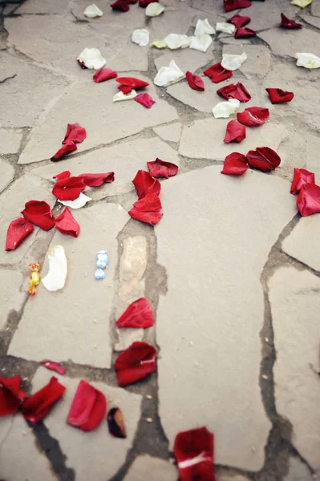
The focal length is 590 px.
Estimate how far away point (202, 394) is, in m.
0.56
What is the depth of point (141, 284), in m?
0.64
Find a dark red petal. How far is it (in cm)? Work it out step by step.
Location: (42, 401)
Edge pixels: (25, 418), (59, 383)
Size in pixels = √((59 - 25)² + (418 - 383)²) = 49 px
Real size ≈ 4.7 cm
Depth = focal length · real size / size in pixels = 590 · 4.7 / 49 = 56.6 cm
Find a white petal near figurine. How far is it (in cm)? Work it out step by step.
Location: (56, 269)
Edge pixels: (53, 291), (59, 245)
Size in pixels = √((59 - 53)² + (291 - 245)²) = 46 px
Real size ≈ 5.0 cm
Depth = focal length · real size / size in pixels = 590 · 5.0 / 46 = 64.1 cm
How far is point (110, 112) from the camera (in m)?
0.84
